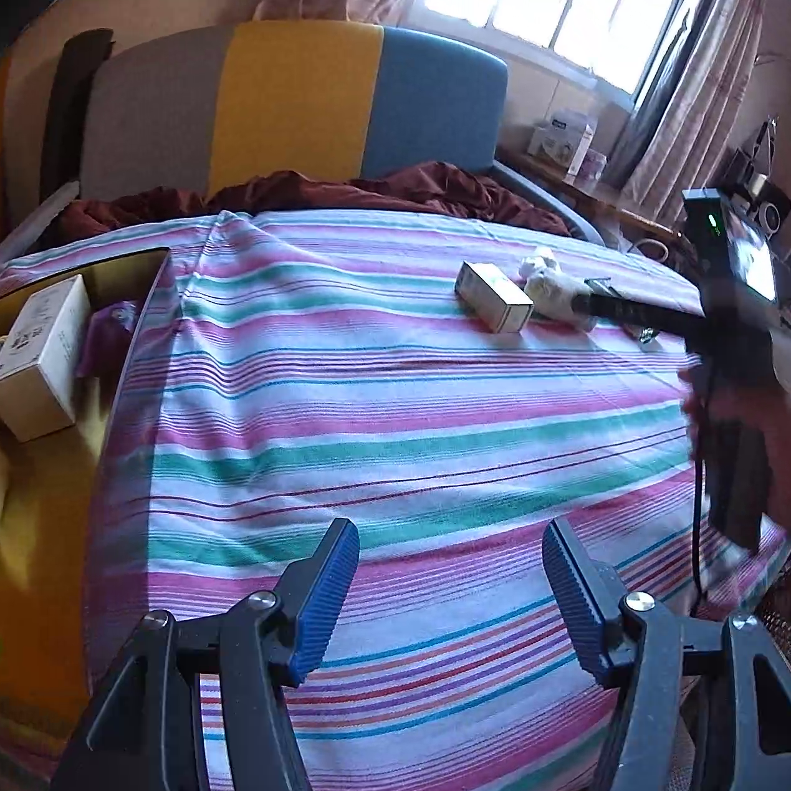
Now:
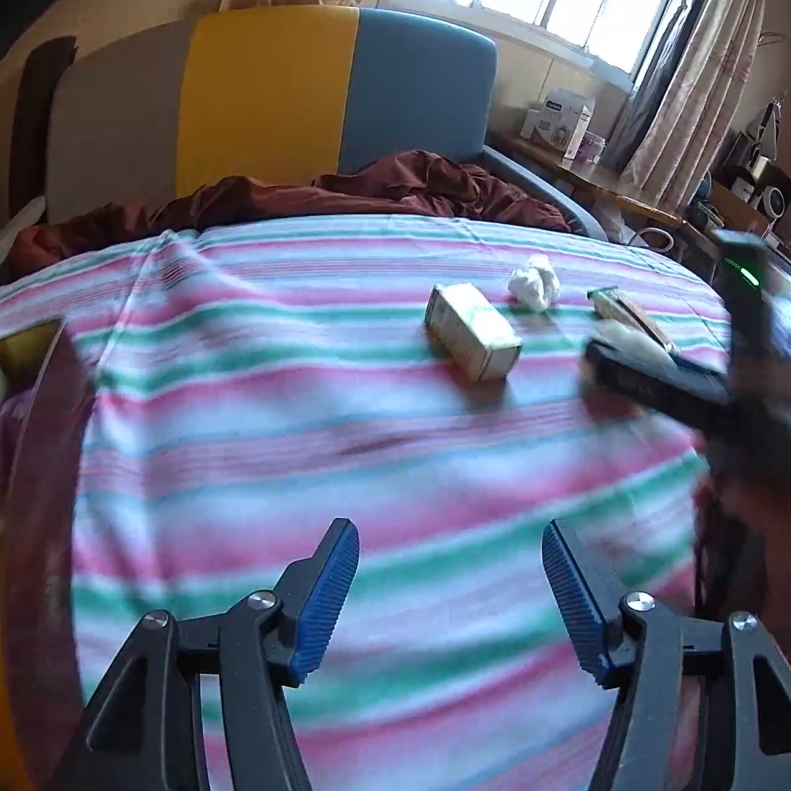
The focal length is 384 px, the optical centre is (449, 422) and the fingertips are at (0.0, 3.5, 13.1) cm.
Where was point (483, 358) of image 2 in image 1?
[502, 313]
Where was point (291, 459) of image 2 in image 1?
[360, 366]
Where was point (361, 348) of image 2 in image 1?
[407, 302]
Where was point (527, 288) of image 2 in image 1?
[534, 274]
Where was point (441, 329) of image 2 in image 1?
[468, 294]
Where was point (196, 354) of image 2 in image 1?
[271, 297]
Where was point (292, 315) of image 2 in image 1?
[349, 276]
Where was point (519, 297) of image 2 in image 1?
[528, 281]
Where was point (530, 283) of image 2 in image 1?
[537, 268]
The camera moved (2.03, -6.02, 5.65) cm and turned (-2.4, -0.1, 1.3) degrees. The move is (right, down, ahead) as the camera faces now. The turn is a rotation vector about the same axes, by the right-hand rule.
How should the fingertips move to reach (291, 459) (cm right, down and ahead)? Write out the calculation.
In image 1: (360, 366)
Lens distortion: small
Without the rotation = (360, 366) rotated by (2.4, 0.1, -1.3) degrees = (359, 352)
Disparity in y = 352 - 459 = -107 px
Pixels from centre = 352 - 422 = -70 px
Depth = (focal length * move down - pixels from centre * move ahead) / disparity = (384 * (-6.02) - (-70) * 5.65) / (-107) = (-2311.68 - (-395.5)) / (-107) = -1916.18 / (-107) = 17.9 cm
Right of the camera ~ -7.9 cm
Down from the camera ~ 1.8 cm
Offset = (right, down, depth) - fingertips = (-7.9, 1.8, 17.9) - (0.0, 3.5, 13.1) = (-7.9, -1.7, 4.8) cm
Between the fingers? no
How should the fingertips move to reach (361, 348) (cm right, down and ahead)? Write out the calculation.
In image 1: (407, 302)
Lens distortion: small
Without the rotation = (407, 302) rotated by (2.4, 0.1, -1.3) degrees = (404, 285)
Disparity in y = 285 - 348 = -63 px
Pixels from centre = 285 - 422 = -137 px
Depth = (focal length * move down - pixels from centre * move ahead) / disparity = (384 * (-6.02) - (-137) * 5.65) / (-63) = (-2311.68 - (-774.05)) / (-63) = -1537.63 / (-63) = 24.4 cm
Right of the camera ~ -5.7 cm
Down from the camera ~ -4.9 cm
Offset = (right, down, depth) - fingertips = (-5.7, -4.9, 24.4) - (0.0, 3.5, 13.1) = (-5.7, -8.4, 11.3) cm
Between the fingers? no
